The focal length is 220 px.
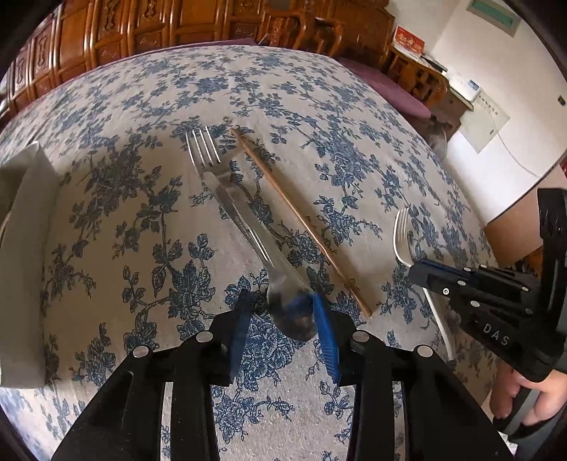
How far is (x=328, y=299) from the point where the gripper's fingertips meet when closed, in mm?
33

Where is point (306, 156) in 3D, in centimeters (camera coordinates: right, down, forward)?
(2.2, -8.3, 20.1)

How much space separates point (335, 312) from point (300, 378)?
0.054 metres

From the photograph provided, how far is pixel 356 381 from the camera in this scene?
6.3cm

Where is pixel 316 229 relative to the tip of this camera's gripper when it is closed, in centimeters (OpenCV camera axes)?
(2.6, -4.4, 3.3)

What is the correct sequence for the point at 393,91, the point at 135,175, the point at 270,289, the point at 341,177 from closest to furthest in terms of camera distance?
the point at 270,289, the point at 135,175, the point at 341,177, the point at 393,91

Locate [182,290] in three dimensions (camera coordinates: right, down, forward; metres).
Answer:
(-0.062, 0.030, 0.122)

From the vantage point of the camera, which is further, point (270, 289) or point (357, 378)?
point (270, 289)

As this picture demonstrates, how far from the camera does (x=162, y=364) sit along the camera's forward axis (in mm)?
63

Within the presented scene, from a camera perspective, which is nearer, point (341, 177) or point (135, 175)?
point (135, 175)

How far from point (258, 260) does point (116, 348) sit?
0.114 m

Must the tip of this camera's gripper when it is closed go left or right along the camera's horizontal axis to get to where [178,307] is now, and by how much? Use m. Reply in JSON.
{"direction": "left", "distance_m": 0.063}

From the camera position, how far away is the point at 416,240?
0.611ft

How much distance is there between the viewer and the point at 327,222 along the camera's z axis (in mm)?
170

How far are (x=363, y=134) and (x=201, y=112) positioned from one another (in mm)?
206

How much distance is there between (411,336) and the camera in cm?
14.0

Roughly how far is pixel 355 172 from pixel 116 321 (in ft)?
0.794

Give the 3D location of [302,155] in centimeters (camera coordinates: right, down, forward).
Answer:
(1.9, -8.4, 20.1)

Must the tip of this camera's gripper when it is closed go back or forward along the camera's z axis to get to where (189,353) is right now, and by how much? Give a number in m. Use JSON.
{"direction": "back", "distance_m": 0.066}

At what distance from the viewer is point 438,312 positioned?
153mm

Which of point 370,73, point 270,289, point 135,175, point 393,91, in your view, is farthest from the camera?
point 370,73

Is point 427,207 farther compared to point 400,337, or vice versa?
point 427,207

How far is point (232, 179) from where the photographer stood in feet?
0.549

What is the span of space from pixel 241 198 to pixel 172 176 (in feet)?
0.208

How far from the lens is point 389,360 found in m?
0.060

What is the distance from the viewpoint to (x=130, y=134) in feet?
0.556

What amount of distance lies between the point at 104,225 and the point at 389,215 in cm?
24.9
